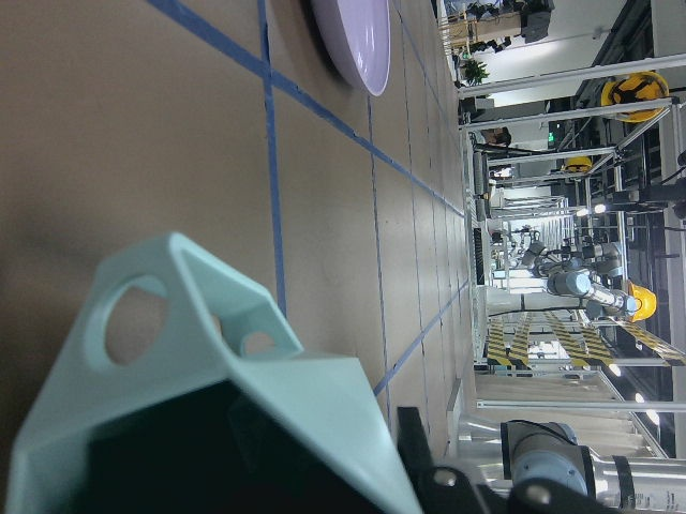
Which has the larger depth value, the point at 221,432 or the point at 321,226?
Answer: The point at 321,226.
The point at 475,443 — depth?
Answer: Roughly 1040 mm.
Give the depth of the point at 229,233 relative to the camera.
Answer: Roughly 235 mm.
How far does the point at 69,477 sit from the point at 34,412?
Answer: Roughly 14 mm.
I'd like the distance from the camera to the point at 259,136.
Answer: Roughly 271 mm.
